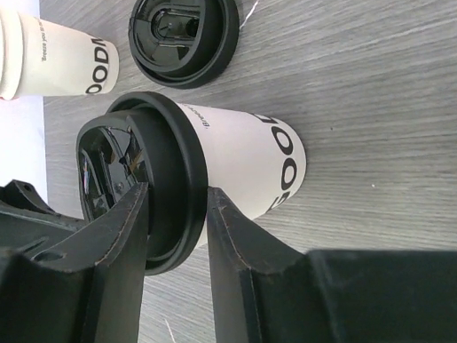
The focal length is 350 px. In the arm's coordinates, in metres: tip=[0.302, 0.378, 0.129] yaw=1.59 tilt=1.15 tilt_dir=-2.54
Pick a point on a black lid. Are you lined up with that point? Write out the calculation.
Black lid: at (169, 135)
Going straight down, the gripper lands at: (177, 198)
Gap right in the image: about 0.001 m
Gap up in the image: about 0.027 m
Image right, in the arm's axes = (cos(yaw), sin(yaw)) = (cos(1.59), sin(1.59)) = (-0.019, 1.000)
Image up, in the arm's axes = (-sin(yaw), cos(yaw)) = (-1.000, -0.019)
Move = gap right * image right + gap up * image up = 0.001 * (-0.019, 1.000) + 0.027 * (-1.000, -0.019) = (-0.027, 0.000) m
Target = tip + move = (0.302, 0.378) + (-0.027, 0.000) = (0.275, 0.378) m
Length of the move = sqrt((-0.027)^2 + 0.000^2) = 0.027 m
Lined up (within 0.02 m)? 0.027 >= 0.02, so no
